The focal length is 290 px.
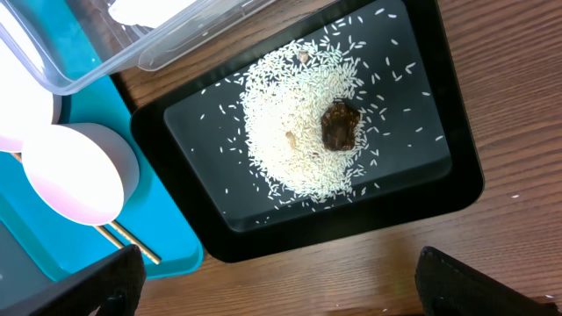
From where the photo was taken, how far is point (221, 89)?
27.4cm

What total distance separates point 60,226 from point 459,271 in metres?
0.504

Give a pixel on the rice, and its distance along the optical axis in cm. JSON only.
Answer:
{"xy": [290, 132], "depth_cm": 27.3}

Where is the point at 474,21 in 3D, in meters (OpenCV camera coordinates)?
(0.147, -0.102, 0.212)

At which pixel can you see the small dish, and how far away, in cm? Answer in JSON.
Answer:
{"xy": [75, 171], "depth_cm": 32.3}

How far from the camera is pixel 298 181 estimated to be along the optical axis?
0.296 m

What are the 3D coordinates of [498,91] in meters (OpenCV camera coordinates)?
(0.177, -0.052, 0.227)

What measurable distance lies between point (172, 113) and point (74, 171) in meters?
0.141

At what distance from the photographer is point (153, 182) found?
1.116 feet

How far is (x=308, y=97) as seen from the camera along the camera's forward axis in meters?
0.258

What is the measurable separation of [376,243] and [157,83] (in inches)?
11.29

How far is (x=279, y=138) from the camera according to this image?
279 millimetres

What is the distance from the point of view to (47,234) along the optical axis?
0.427 metres

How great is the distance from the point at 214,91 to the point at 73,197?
0.215m

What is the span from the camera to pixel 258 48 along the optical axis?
0.248 meters

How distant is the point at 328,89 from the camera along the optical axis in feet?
0.824

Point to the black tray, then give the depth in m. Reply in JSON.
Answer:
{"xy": [457, 183], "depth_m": 0.251}

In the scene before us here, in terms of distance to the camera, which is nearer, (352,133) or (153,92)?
(352,133)

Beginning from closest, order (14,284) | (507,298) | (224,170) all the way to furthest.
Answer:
1. (507,298)
2. (224,170)
3. (14,284)
